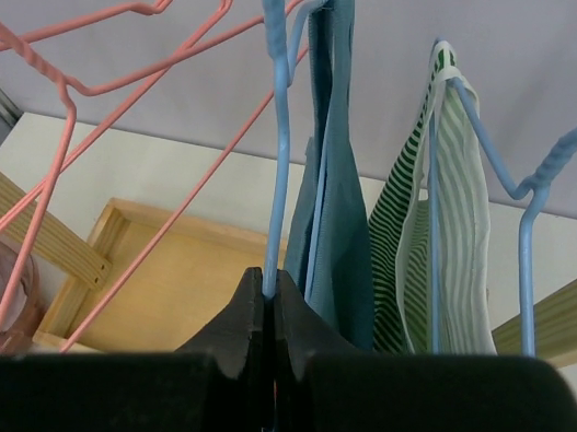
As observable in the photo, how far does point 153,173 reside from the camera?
2.458 ft

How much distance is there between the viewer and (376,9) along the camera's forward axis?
45.1cm

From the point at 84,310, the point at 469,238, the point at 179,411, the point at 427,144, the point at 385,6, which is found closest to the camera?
the point at 179,411

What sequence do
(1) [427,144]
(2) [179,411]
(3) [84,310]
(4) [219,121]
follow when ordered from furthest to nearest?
(4) [219,121] → (3) [84,310] → (1) [427,144] → (2) [179,411]

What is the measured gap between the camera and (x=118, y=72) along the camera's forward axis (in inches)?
25.86

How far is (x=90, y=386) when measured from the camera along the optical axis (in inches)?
1.25

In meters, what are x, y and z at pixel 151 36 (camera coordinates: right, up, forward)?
(-0.184, 0.241, 0.569)

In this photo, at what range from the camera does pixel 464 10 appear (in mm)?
426

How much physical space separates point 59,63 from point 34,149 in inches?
7.91

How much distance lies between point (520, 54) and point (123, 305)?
600 mm

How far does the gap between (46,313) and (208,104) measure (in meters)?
0.385

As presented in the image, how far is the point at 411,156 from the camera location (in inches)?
13.59

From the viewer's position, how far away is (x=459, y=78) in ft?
0.900

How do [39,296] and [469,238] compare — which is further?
[39,296]

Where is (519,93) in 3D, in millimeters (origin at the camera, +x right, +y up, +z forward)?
(263, 140, 494)

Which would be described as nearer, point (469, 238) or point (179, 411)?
point (179, 411)

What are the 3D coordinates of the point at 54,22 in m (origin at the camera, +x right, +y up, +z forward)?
(-0.332, 0.275, 0.594)

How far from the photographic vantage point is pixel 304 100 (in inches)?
23.63

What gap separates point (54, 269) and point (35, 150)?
277 mm

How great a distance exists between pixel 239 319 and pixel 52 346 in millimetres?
576

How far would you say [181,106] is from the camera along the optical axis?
691 millimetres

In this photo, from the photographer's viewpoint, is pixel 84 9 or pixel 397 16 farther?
pixel 84 9

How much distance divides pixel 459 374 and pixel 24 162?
0.907 metres
